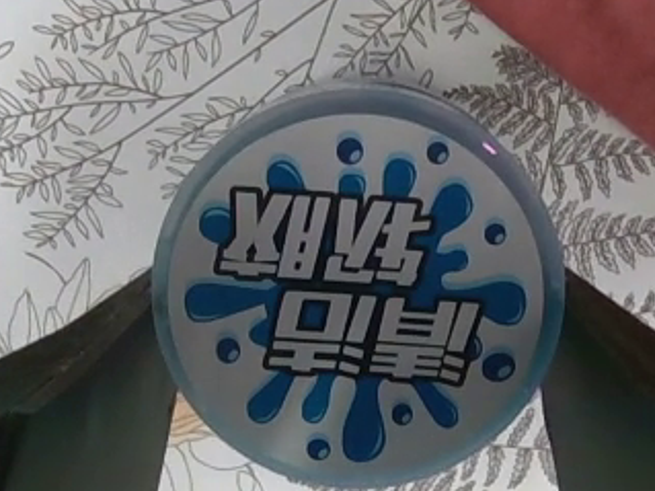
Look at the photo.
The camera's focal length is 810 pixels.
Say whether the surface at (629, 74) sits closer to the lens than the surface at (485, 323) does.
No.
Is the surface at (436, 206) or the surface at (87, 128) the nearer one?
The surface at (436, 206).
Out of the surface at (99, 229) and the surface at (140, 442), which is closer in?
The surface at (140, 442).
